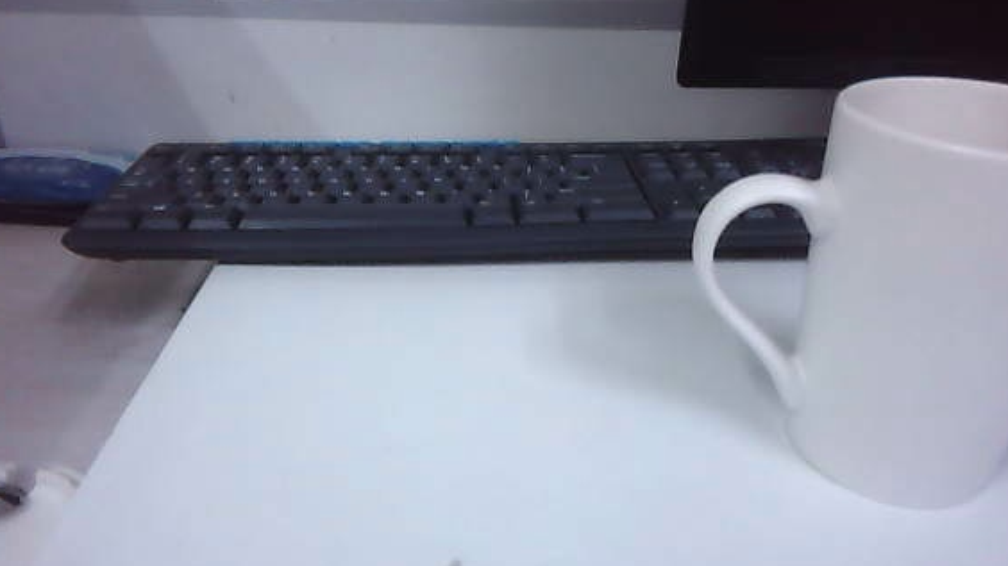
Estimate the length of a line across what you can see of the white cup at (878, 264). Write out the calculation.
Actual size ≈ 13.8 cm
Edge pixels: (878, 81), (878, 499)
Size in pixels = 499 − 81 = 418 px
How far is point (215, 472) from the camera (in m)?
0.28
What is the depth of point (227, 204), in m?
0.42
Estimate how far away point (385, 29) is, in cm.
57.0
